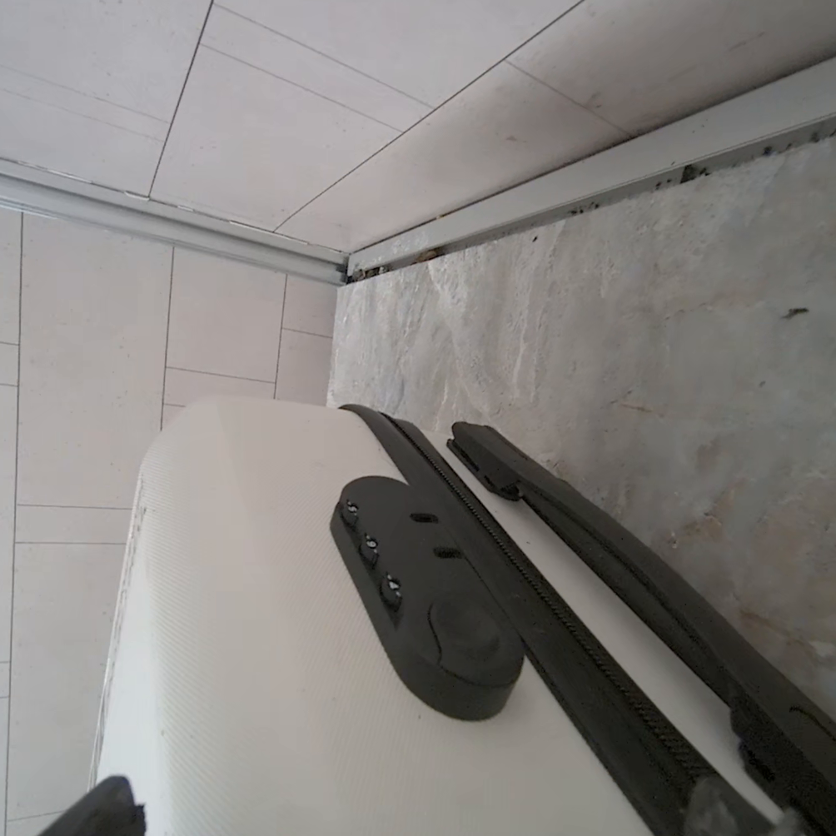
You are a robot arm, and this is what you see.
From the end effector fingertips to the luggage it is 32mm.
